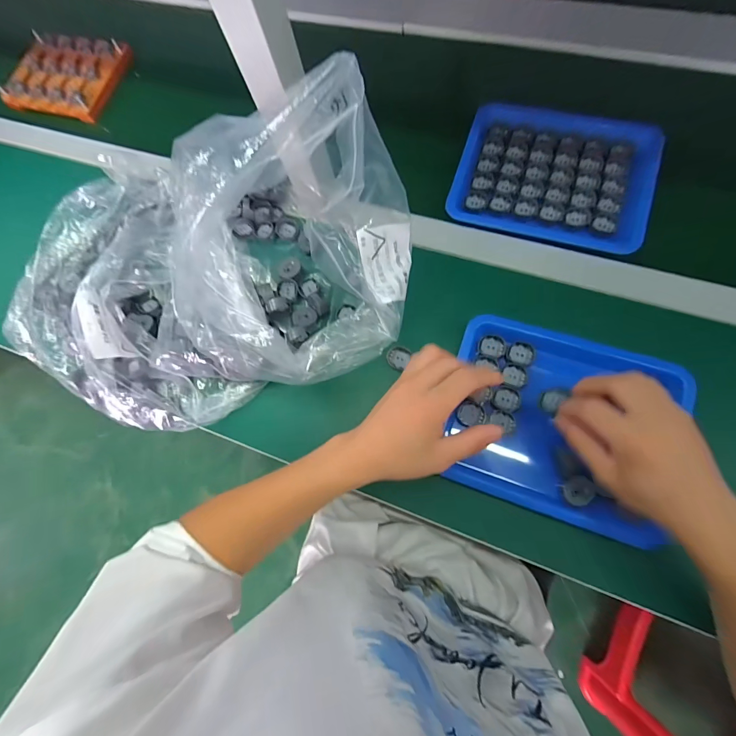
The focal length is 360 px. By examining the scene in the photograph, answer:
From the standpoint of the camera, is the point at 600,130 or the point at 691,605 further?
the point at 600,130

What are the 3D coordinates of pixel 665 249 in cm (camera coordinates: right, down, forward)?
(40.9, -16.3, 50.0)

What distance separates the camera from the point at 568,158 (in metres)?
0.447

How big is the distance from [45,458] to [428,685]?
1.470 metres

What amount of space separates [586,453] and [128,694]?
0.328m

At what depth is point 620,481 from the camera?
0.273 meters

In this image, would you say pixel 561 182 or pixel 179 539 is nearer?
pixel 179 539

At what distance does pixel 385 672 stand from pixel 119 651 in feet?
0.528

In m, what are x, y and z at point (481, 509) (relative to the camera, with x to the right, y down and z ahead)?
(0.113, 0.141, 0.362)

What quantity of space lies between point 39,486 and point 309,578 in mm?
1350

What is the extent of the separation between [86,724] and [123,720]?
0.015 m

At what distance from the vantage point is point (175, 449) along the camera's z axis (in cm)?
117.2

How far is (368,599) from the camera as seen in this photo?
0.303m

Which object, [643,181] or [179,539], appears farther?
[643,181]

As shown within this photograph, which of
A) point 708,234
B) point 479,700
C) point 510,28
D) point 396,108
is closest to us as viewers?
point 479,700

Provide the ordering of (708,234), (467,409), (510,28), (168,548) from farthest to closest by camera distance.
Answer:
1. (510,28)
2. (708,234)
3. (467,409)
4. (168,548)

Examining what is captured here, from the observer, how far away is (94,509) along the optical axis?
1.128m

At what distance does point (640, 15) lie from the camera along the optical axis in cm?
52.1

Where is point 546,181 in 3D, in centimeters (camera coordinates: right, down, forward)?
(21.8, -22.7, 44.3)

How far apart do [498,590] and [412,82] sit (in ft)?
3.537

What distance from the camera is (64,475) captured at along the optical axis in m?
1.196

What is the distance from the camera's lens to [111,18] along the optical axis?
1235 millimetres

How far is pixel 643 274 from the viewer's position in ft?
1.752
